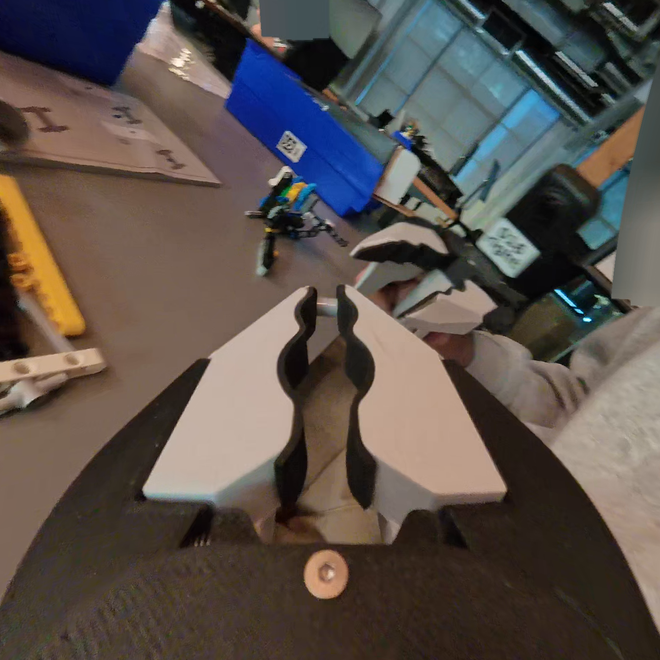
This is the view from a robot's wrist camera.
Q1. nearer the camera? the open instruction booklet at (97, 139) or the small partly built model at (285, 215)
A1. the open instruction booklet

Q2. The table at (159, 263) is how far from the camera (millimeters)?
A2. 229 millimeters

Q3. Along the viewing direction, how far away is the long yellow beam at (35, 253) (millimeters)?
A3. 166 millimeters

Q4. is the spot at pixel (84, 68) more distant from the lens than the white beam at (2, 373)
A4. yes

Q5. how far away is the small partly built model at (285, 215) from the white beam at (2, 373)
[millimeters]
A5. 286 millimeters

